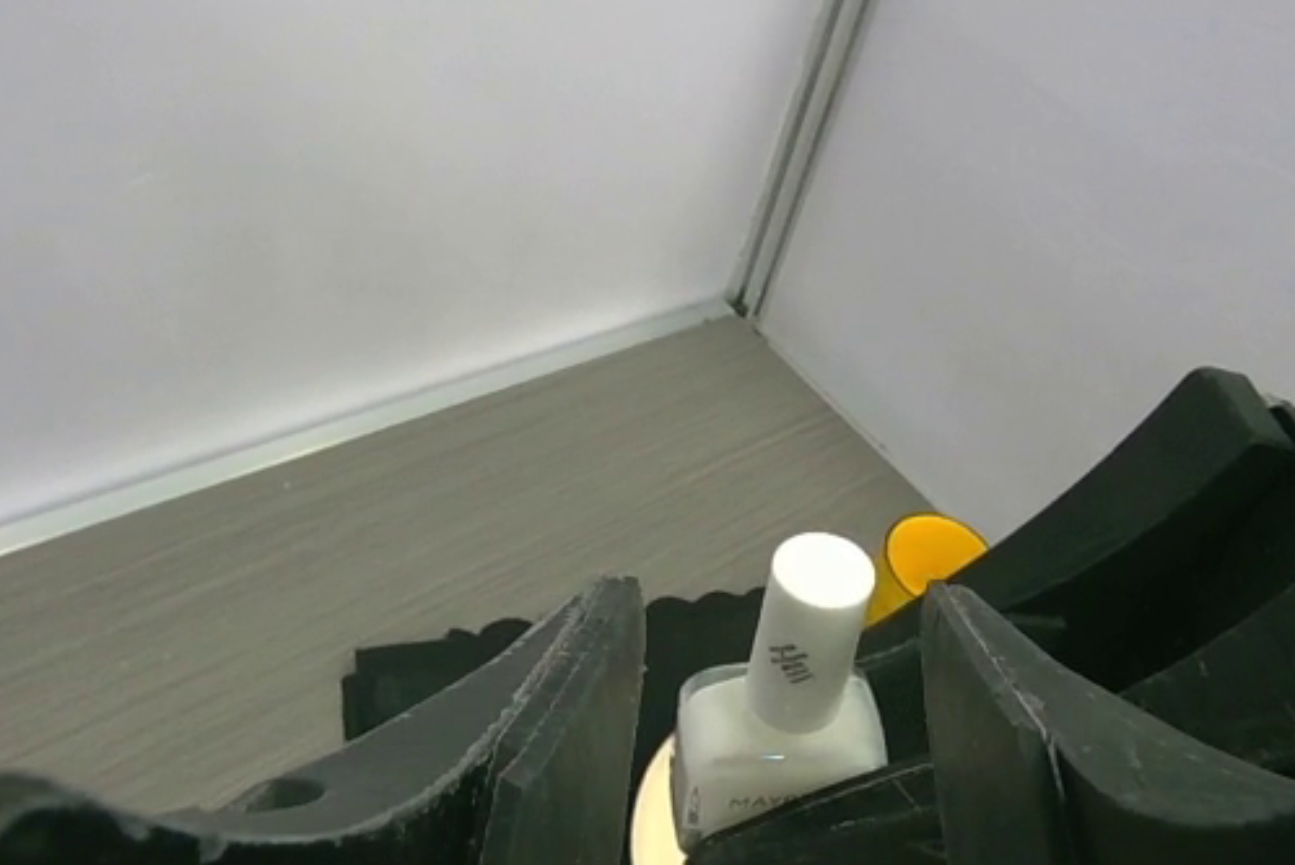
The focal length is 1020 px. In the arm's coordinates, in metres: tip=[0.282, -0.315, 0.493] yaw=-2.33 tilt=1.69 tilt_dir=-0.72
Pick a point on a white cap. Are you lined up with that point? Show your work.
White cap: pixel (821, 577)
Where the gripper would land if it went straight down: (763, 645)
Error right in the image ≈ 0.006 m
Error up in the image ≈ 0.006 m
Image right, in the arm's axes = (cos(yaw), sin(yaw)) = (cos(-2.33), sin(-2.33)) = (-0.688, -0.725)
Image up, in the arm's axes = (-sin(yaw), cos(yaw)) = (0.725, -0.688)
Move = error right × image right + error up × image up = 0.006 × (-0.688, -0.725) + 0.006 × (0.725, -0.688) = (0.000, -0.008) m
Target = tip + move = (0.282, -0.315) + (0.000, -0.008) = (0.282, -0.323) m
Length of the move = √(0.000² + (-0.008)²) = 0.008 m
Lined up (within 0.02 m)? 0.008 < 0.02, so yes
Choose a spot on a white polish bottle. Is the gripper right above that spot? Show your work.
White polish bottle: pixel (782, 723)
Where the gripper would land if it went straight down: (763, 645)
Error right in the image ≈ 0.008 m
Error up in the image ≈ -0.001 m
Image right, in the arm's axes = (cos(yaw), sin(yaw)) = (cos(-2.33), sin(-2.33)) = (-0.688, -0.725)
Image up, in the arm's axes = (-sin(yaw), cos(yaw)) = (0.725, -0.688)
Move = error right × image right + error up × image up = 0.008 × (-0.688, -0.725) + (-0.001) × (0.725, -0.688) = (-0.006, -0.005) m
Target = tip + move = (0.282, -0.315) + (-0.006, -0.005) = (0.276, -0.320) m
Length of the move = √((-0.006)² + (-0.005)²) = 0.008 m
Lined up (within 0.02 m)? 0.008 < 0.02, so yes
